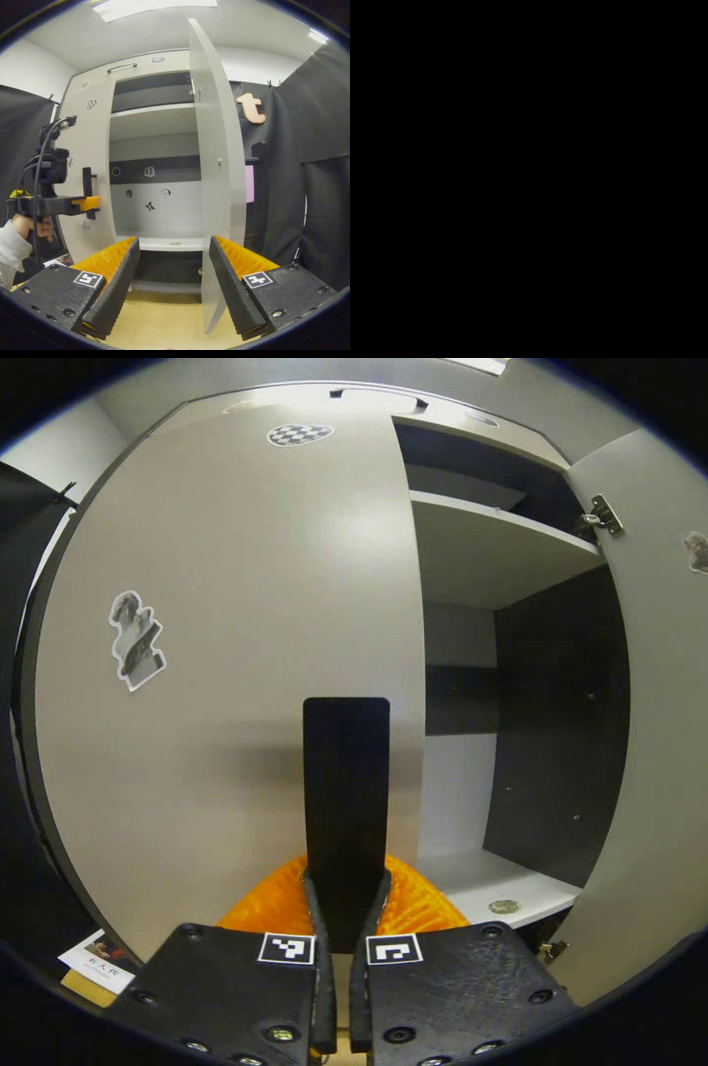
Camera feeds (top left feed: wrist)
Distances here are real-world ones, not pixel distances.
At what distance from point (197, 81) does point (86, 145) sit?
1.171ft

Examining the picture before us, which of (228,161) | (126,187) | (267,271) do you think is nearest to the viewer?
(267,271)

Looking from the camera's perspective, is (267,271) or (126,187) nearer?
(267,271)

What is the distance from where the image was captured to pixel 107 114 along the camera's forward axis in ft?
1.291

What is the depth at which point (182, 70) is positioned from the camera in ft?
1.315

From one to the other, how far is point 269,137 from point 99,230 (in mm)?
1089

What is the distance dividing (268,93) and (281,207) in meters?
0.973

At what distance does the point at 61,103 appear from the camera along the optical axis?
0.430 m

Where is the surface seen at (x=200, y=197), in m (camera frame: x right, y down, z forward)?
(0.112, 0.114, 0.667)

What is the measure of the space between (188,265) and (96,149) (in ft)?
1.910

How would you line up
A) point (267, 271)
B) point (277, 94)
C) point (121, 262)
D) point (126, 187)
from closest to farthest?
1. point (267, 271)
2. point (121, 262)
3. point (126, 187)
4. point (277, 94)

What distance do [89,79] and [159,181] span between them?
0.592 metres

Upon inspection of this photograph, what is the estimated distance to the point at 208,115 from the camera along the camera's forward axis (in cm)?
20.2

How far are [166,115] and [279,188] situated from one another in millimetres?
881

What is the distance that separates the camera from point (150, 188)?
69.9cm

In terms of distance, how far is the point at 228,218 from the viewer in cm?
13.0

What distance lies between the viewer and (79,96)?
420 millimetres

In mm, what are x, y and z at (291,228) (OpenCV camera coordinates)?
(845, 433, 828)

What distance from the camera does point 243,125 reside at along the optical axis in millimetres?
913

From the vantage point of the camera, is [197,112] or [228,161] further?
[197,112]

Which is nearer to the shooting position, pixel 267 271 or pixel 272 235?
pixel 267 271

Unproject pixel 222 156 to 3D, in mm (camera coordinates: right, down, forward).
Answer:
(47, -21, 147)

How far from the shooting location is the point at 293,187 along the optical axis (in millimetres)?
832
